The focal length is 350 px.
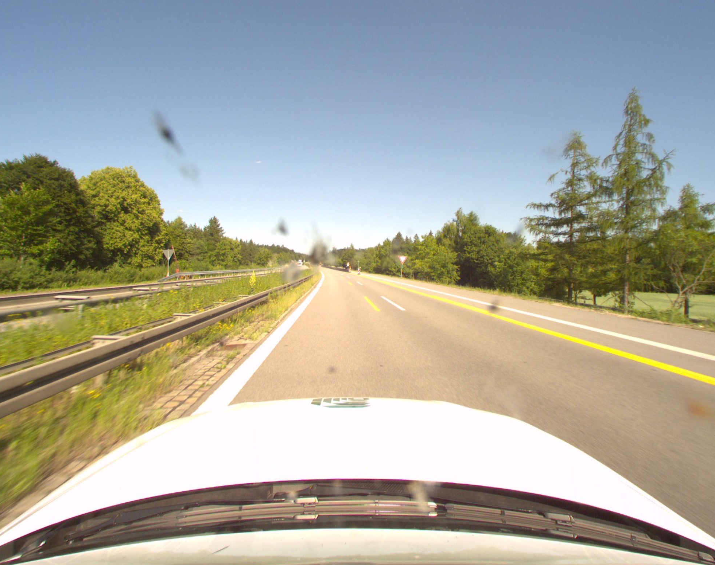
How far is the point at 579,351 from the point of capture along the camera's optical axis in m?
6.27

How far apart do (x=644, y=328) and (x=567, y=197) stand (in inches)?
552

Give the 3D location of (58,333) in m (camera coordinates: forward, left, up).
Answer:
(4.10, 3.63, -0.61)

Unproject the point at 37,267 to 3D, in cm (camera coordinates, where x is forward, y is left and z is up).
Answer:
(1989, 1914, 87)

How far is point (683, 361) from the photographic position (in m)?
5.76

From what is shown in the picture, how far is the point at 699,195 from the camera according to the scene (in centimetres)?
3220

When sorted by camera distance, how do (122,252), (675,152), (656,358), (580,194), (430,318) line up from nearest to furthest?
(656,358) < (430,318) < (675,152) < (580,194) < (122,252)

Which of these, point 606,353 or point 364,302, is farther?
point 364,302

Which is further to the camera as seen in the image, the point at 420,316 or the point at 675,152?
the point at 675,152

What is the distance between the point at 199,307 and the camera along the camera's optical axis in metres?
7.02

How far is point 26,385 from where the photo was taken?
8.61ft

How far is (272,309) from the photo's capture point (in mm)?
10389

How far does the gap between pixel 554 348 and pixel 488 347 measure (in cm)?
115

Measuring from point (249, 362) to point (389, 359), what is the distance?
2246 mm

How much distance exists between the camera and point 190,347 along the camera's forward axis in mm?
5745

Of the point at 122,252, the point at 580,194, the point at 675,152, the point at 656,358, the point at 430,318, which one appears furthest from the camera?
the point at 122,252

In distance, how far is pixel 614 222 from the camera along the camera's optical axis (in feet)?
53.4

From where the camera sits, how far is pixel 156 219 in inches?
2648

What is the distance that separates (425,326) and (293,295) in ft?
25.9

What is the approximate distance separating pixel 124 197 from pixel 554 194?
2714 inches

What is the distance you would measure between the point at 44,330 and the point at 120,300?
268 centimetres

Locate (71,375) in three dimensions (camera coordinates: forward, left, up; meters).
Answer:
(3.08, 2.60, -0.83)
